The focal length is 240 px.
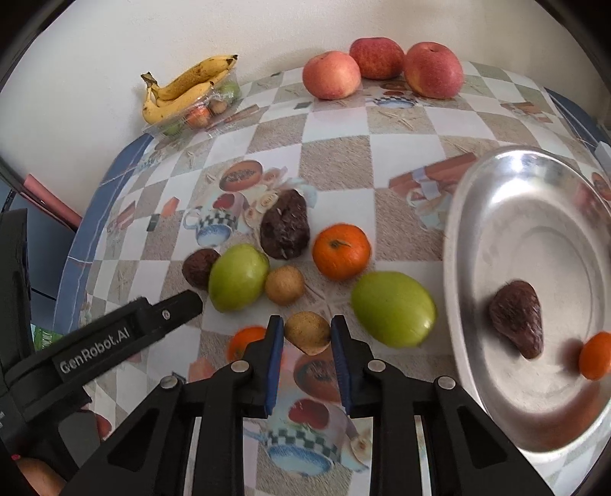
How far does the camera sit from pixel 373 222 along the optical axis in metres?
0.17

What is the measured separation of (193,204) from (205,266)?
4.52 inches

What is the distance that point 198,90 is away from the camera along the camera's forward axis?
273 millimetres

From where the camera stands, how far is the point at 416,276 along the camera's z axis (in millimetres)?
145

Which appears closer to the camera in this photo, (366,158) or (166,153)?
(366,158)

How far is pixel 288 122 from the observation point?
24.4 centimetres

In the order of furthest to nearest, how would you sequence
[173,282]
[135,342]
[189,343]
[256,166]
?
[256,166], [173,282], [189,343], [135,342]

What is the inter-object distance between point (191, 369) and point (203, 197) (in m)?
0.18

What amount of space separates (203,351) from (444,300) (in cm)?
18.5

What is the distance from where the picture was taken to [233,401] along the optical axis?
0.06m

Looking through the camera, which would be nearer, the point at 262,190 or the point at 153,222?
the point at 262,190

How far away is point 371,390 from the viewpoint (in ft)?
0.23

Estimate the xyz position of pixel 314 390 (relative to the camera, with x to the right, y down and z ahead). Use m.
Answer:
(0.006, 0.083, 0.136)

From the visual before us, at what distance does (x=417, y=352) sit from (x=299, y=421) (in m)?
0.09

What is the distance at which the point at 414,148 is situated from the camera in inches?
6.94

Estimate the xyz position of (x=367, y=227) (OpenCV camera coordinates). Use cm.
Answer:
(4.7, -2.6, 17.0)

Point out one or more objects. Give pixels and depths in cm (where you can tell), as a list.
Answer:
- mandarin [595, 355]
- dark fruit [517, 318]
- metal plate [477, 213]: 12.5 cm
- small brown fruit [307, 331]: 12.4 cm

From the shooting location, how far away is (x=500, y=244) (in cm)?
12.8
